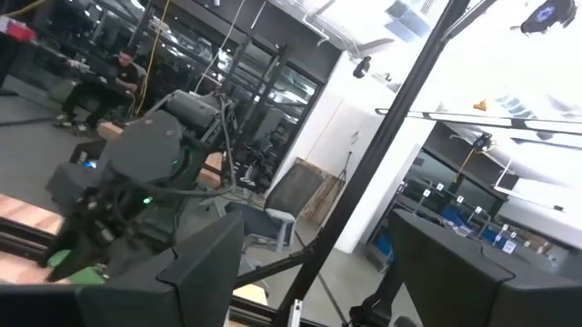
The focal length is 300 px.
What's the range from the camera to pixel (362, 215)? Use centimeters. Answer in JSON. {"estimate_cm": 459.5}
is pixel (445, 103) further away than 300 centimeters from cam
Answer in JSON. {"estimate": true}
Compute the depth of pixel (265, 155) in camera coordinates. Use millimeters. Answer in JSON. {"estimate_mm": 2329}
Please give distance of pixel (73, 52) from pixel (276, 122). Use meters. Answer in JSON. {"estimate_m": 2.747}
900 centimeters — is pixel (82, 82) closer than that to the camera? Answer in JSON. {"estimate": true}
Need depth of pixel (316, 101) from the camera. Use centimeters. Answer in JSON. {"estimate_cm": 454.9}
